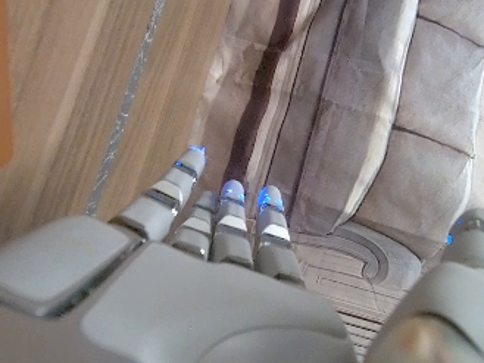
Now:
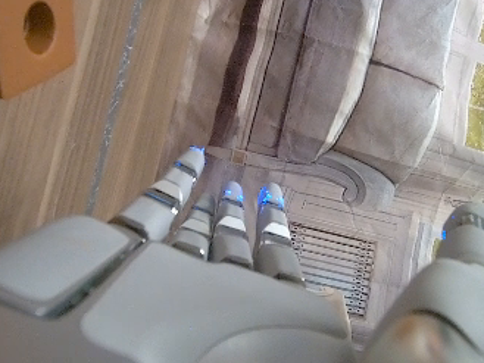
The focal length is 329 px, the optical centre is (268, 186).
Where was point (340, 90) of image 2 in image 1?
[360, 156]
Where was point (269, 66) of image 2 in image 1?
[283, 129]
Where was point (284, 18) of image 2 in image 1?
[300, 80]
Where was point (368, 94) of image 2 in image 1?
[391, 162]
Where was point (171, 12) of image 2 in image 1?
[179, 74]
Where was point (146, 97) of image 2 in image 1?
[144, 164]
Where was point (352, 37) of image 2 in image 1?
[373, 101]
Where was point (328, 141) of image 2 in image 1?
[347, 211]
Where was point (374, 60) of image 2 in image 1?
[397, 126]
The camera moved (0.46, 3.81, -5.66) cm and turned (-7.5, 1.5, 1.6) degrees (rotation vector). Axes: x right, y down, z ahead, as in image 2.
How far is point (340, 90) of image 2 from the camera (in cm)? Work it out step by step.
Same point in image 1: (360, 156)
Lens distortion: small, but non-square pixels can throw off triangulation
Estimated depth ≈ 55.5 cm
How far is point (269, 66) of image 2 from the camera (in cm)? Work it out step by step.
Same point in image 1: (283, 129)
Lens distortion: small, but non-square pixels can throw off triangulation
Estimated depth ≈ 56.1 cm
